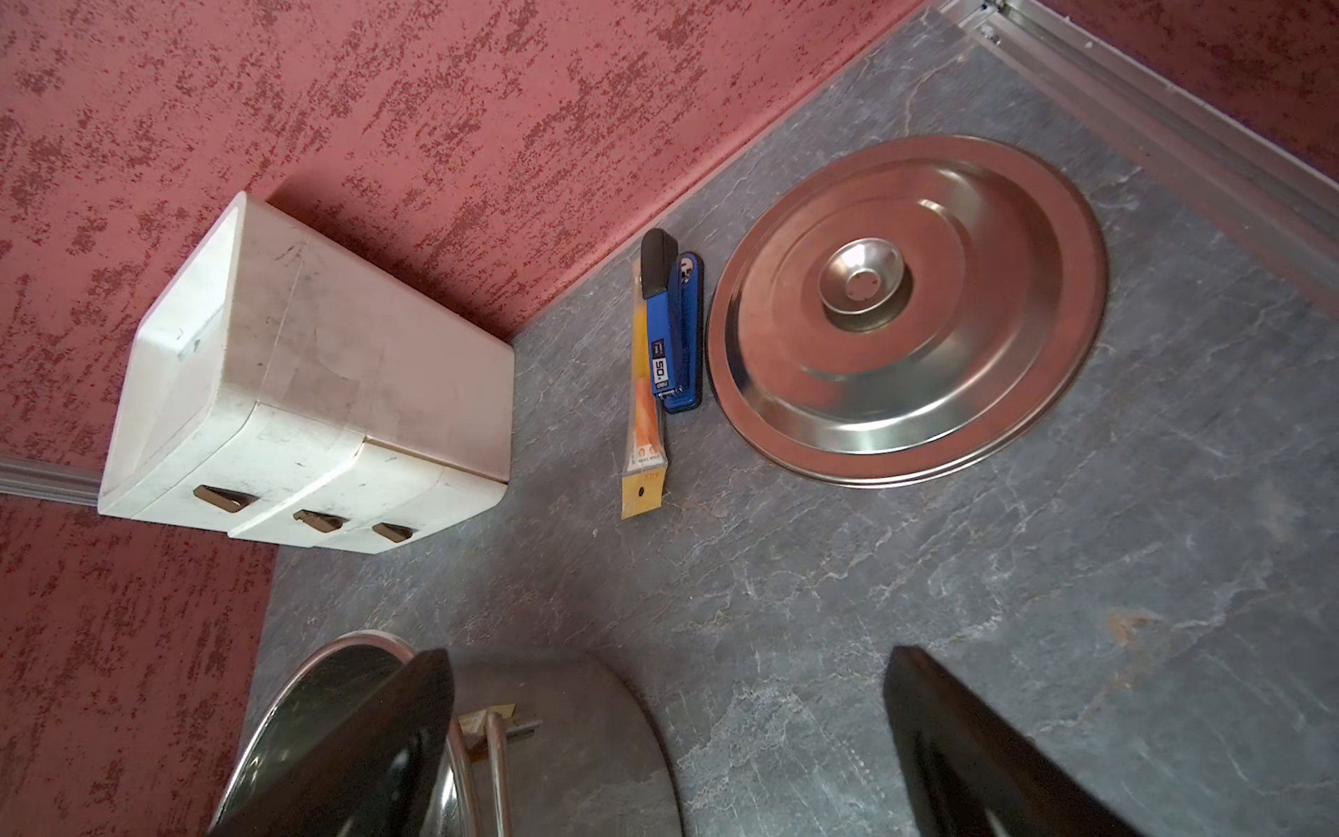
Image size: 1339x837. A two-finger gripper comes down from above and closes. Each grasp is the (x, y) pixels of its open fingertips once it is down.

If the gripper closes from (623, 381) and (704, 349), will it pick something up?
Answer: Yes

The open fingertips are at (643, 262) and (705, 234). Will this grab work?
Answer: No

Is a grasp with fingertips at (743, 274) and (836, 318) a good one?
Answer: No

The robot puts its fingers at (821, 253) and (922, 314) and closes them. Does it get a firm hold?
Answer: Yes

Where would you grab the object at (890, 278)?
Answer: [[807, 308], [930, 262]]

